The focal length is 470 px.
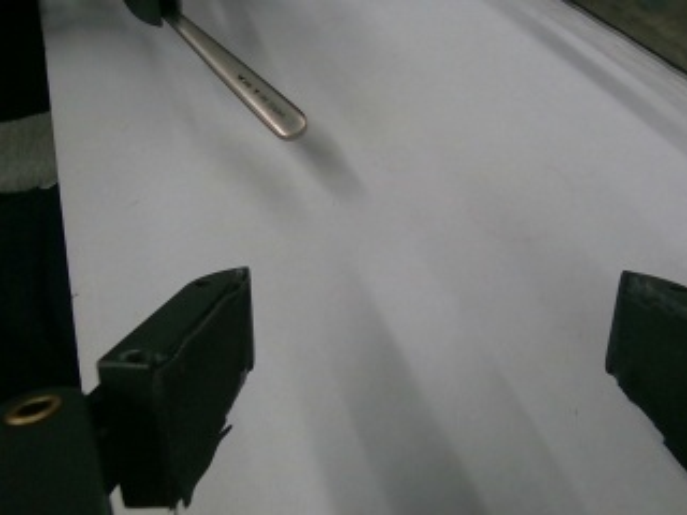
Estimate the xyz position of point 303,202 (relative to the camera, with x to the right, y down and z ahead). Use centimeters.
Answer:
(-1.5, -2.2, 19.0)

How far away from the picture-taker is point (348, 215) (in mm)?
181

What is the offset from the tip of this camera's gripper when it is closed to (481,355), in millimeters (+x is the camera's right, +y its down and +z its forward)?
(24, 23, 29)

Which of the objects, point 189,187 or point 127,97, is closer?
point 189,187

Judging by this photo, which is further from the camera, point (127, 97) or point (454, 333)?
point (127, 97)

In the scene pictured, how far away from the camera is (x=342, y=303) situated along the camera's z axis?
16.0 centimetres

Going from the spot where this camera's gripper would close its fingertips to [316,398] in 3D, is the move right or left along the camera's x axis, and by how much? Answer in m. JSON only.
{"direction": "left", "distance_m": 0.027}

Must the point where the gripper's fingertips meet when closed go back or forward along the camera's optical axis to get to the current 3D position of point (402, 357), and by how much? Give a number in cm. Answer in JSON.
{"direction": "forward", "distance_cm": 3.4}

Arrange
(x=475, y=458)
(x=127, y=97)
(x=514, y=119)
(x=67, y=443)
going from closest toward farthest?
(x=67, y=443)
(x=475, y=458)
(x=514, y=119)
(x=127, y=97)

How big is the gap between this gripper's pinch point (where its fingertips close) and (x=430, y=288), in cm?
4.6

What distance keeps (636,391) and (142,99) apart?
25.8 centimetres

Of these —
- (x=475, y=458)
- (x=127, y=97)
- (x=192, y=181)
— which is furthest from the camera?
(x=127, y=97)

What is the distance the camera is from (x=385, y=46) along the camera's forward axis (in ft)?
0.78

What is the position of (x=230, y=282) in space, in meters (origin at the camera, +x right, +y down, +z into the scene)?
(-0.021, 0.005, 0.089)

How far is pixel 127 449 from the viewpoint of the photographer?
0.07 meters

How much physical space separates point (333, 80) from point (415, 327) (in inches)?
5.43

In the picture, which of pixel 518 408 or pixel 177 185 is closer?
pixel 518 408

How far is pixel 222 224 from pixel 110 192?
6.3 cm

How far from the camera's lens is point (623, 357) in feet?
0.28

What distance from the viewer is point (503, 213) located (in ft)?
0.54

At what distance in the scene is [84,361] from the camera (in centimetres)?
17.0

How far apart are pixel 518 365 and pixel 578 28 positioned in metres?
0.17

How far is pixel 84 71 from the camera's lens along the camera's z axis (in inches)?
11.05

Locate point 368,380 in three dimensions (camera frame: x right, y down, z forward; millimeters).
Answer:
(8, 38, 143)

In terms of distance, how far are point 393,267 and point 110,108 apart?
18.5 centimetres

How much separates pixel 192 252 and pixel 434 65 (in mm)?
140

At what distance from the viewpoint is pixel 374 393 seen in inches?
5.54
